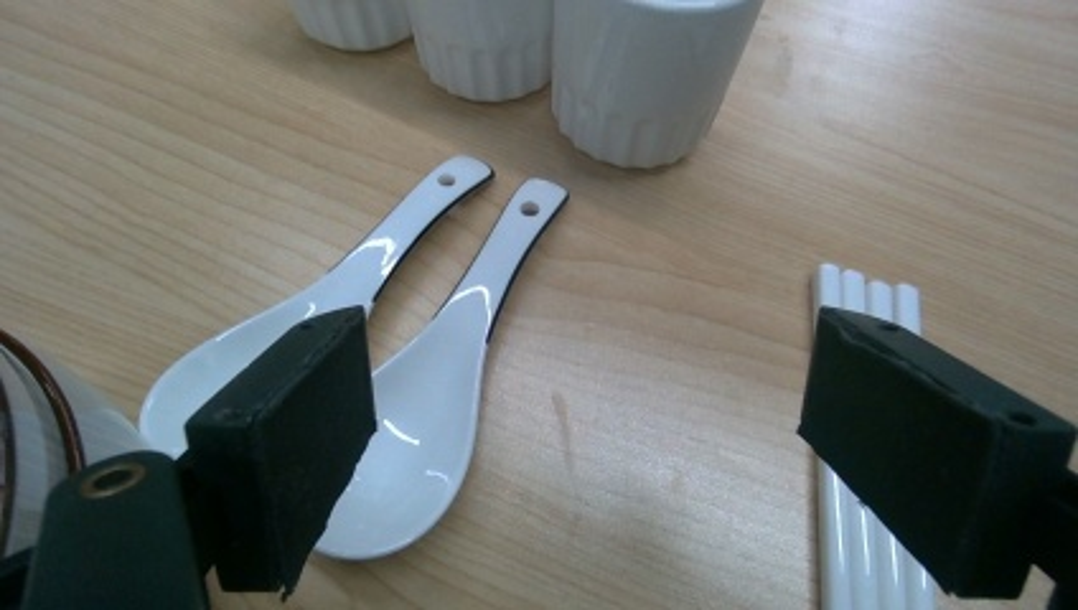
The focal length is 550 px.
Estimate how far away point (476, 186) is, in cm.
19.4
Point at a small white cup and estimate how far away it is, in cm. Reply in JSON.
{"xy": [481, 36], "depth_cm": 19.0}
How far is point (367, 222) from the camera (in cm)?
19.4
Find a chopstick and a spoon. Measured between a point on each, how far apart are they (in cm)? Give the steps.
Chopstick: pixel (873, 578), depth ≈ 14.0 cm
Spoon: pixel (397, 496), depth ≈ 13.5 cm
Gap across the image ≈ 12.2 cm
Depth gap = 14.0 - 13.5 = 0.5 cm
Straight-line distance = √(gap across the image² + depth gap²) = √(12.2² + 0.5²) = 12.2 cm
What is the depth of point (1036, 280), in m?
0.188
